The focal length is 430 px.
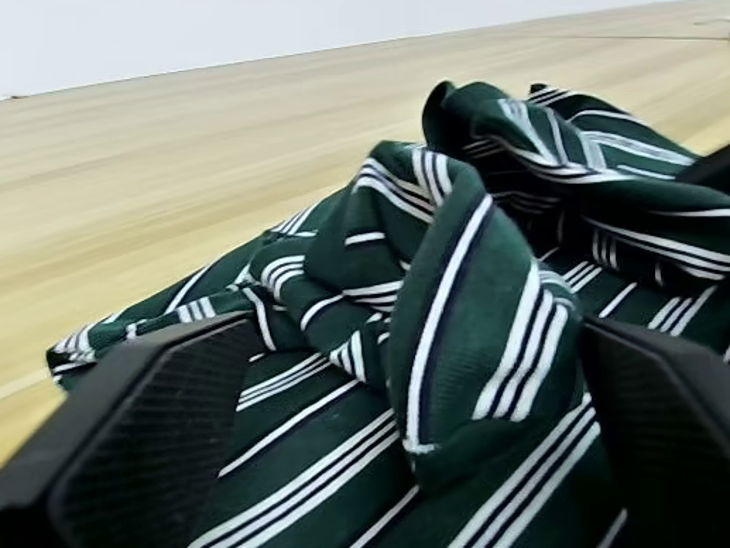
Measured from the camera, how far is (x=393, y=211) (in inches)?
5.50

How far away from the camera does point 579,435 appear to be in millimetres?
112

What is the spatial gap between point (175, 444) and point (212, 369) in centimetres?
1.5

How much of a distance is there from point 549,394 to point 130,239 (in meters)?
0.25

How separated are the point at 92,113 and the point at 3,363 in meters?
0.41

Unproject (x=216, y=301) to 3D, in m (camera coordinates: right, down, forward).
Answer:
(-0.060, 0.011, 0.179)

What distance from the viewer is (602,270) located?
0.567 feet

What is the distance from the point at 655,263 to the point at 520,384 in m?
0.10

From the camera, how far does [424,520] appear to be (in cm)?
10.3

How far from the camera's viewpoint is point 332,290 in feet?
0.52

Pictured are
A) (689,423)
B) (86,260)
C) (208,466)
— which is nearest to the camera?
(689,423)

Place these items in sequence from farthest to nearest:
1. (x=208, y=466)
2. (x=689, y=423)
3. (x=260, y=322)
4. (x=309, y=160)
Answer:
(x=309, y=160) > (x=260, y=322) > (x=208, y=466) > (x=689, y=423)

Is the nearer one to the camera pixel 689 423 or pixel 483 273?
pixel 689 423

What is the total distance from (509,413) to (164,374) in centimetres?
7.3

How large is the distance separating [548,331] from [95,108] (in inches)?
23.17

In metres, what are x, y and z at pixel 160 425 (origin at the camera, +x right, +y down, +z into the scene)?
(-0.031, 0.023, 0.067)

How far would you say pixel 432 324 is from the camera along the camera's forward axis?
0.10m

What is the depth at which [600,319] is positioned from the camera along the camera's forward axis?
8.3cm

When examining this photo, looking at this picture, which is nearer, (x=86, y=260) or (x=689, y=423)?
(x=689, y=423)

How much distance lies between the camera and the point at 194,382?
0.249ft

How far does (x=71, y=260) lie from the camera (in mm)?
246

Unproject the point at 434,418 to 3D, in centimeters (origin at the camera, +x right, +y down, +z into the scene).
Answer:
(1.6, 3.3, 9.5)

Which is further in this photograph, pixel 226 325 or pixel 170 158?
pixel 170 158
